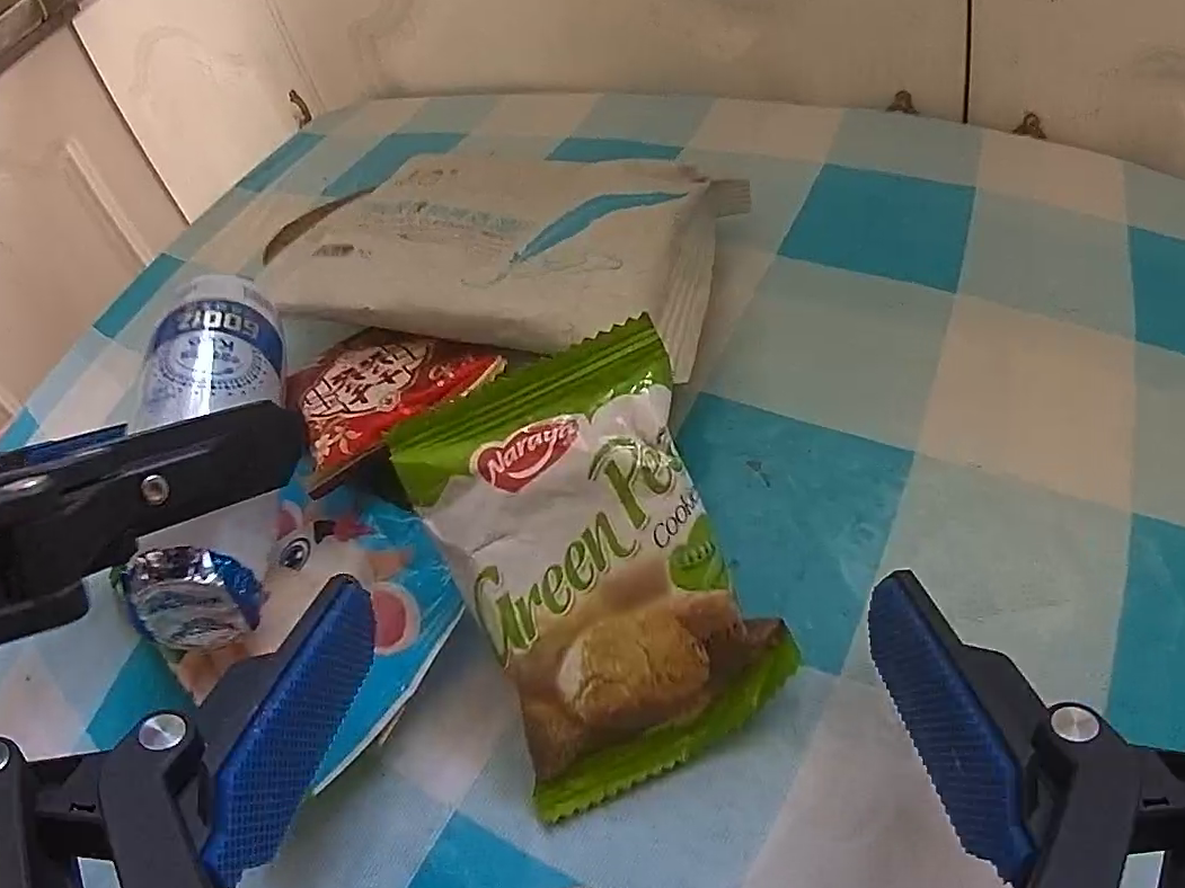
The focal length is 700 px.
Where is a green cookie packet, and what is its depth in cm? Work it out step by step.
Location: (551, 488)
Endpoints: (479, 621), (709, 519)
Span in pixels = sqrt((709 - 479)^2 + (621 - 519)^2) = 252 px
Actual span ≈ 4.4 cm
Depth = focal length * actual span / span in pixels = 700 * 4.4 / 252 = 12.2 cm
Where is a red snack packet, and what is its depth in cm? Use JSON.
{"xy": [376, 376], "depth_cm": 16.3}
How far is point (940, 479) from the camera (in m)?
0.145
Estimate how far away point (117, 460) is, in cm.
9.8
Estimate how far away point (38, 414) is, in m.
0.246
